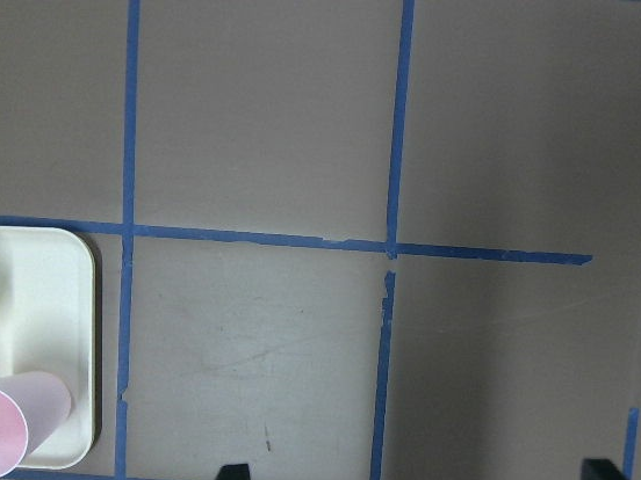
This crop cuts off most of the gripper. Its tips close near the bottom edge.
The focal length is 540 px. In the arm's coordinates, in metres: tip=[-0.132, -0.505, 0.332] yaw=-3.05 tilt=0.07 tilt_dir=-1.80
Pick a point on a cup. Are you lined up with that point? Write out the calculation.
Cup: pixel (34, 399)
Spot straight below the gripper: (380, 324)
Offset right in the image ≈ -0.288 m
Offset up in the image ≈ -0.048 m
Image right, in the arm's axes = (cos(yaw), sin(yaw)) = (cos(-3.05), sin(-3.05)) = (-0.996, -0.091)
Image up, in the arm's axes = (-sin(yaw), cos(yaw)) = (0.091, -0.996)
Move = offset right × image right + offset up × image up = -0.288 × (-0.996, -0.091) + (-0.048) × (0.091, -0.996) = (0.282, 0.074) m
Goal = tip + move = (-0.132, -0.505) + (0.282, 0.074) = (0.150, -0.431) m
Distance to move = √(0.282² + 0.074²) = 0.292 m
Lined up (within 0.02 m)? 0.292 ≥ 0.02, so no
